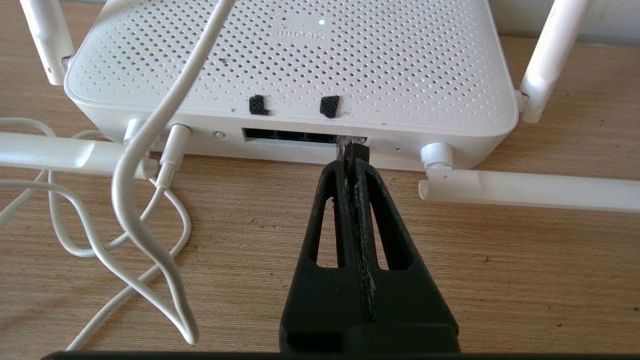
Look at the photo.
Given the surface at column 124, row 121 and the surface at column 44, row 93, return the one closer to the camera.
surface at column 124, row 121
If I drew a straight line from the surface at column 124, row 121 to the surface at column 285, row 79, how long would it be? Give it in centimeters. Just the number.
8.6
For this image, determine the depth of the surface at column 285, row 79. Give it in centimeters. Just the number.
16.8
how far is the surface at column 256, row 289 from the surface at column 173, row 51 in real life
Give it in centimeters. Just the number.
13.3
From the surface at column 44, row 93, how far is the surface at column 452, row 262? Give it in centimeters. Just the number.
26.9
